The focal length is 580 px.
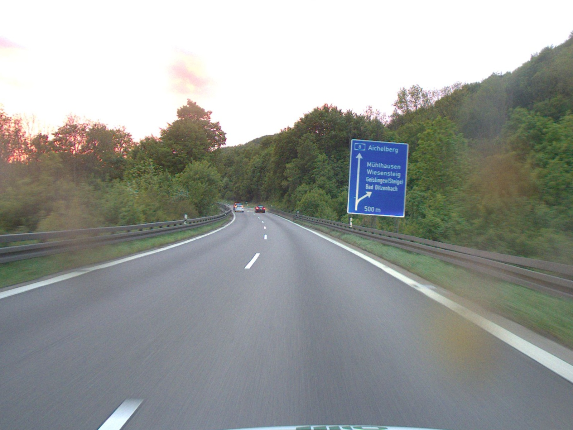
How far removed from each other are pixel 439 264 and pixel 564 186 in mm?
24035

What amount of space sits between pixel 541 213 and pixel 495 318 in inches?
977

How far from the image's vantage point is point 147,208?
40332 millimetres

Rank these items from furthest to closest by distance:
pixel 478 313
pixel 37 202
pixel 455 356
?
pixel 37 202 > pixel 478 313 > pixel 455 356

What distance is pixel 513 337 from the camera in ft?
24.1

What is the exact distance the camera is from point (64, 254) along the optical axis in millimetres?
16572

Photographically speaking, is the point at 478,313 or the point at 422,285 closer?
the point at 478,313

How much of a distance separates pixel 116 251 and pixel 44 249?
5171 mm

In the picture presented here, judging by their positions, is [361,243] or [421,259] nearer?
[421,259]

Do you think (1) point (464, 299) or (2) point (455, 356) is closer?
(2) point (455, 356)

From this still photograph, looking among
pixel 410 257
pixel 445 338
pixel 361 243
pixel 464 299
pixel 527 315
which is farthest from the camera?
pixel 361 243

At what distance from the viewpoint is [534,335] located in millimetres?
7480

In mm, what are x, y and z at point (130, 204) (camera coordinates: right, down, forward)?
(-9815, -615, 36815)

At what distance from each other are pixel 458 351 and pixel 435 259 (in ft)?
31.3

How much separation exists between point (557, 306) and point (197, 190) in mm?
53218

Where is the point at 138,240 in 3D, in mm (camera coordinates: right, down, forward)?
(-6114, 1013, 24207)

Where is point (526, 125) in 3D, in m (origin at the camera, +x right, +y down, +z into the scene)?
(23.88, -8.44, 56.60)

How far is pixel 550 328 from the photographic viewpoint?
25.3 ft

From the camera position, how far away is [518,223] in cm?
2975

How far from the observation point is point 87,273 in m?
14.6

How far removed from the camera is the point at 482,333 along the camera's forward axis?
24.7 feet

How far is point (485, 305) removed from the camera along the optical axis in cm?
1002

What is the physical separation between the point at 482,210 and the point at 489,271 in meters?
16.2
